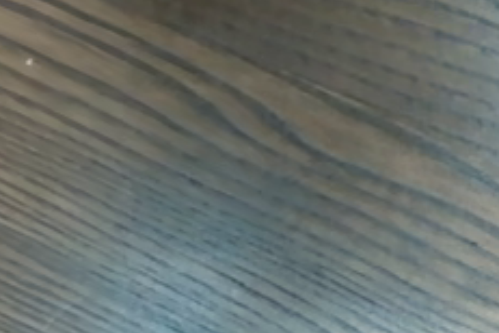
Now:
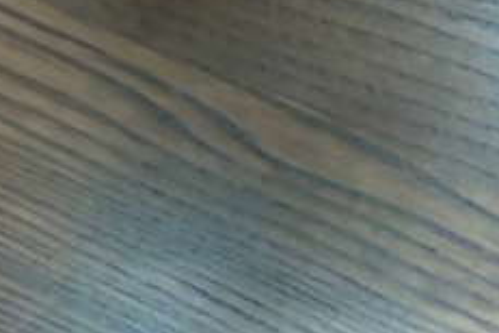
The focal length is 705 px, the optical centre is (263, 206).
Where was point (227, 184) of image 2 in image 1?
[267, 175]
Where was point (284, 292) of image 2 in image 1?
[322, 285]
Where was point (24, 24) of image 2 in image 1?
[67, 13]
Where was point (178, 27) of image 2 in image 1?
[220, 16]
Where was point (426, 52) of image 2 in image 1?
[472, 43]
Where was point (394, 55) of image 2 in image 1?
[439, 45]
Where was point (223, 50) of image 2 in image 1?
[265, 40]
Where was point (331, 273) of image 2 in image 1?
[370, 266]
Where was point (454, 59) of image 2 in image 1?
out of view
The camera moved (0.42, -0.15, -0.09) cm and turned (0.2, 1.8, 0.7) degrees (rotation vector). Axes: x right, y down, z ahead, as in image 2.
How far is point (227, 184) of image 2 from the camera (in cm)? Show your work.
Same point in image 1: (267, 175)
Lens distortion: small
Corrected for the turn = (267, 175) rotated by (-0.2, -1.8, -0.7) degrees = (244, 178)
Shift in x = 244 - 227 = 17 px
Pixels from centre = 244 - 263 = -19 px
Depth = (focal length * move right - pixels from centre * move ahead) / shift = (705 * 0.42 - (-19) * (-0.09)) / 17 = (296.1 - 1.71) / 17 = 294.39 / 17 = 17.3 cm
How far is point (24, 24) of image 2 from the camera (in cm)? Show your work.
Same point in image 1: (67, 13)
Lens distortion: small
Corrected for the turn = (67, 13) rotated by (-0.2, -1.8, -0.7) degrees = (41, 16)
Shift in x = 41 - 24 = 17 px
Pixels from centre = 41 - 263 = -222 px
Depth = (focal length * move right - pixels from centre * move ahead) / shift = (705 * 0.42 - (-222) * (-0.09)) / 17 = (296.1 - 19.98) / 17 = 276.12 / 17 = 16.2 cm
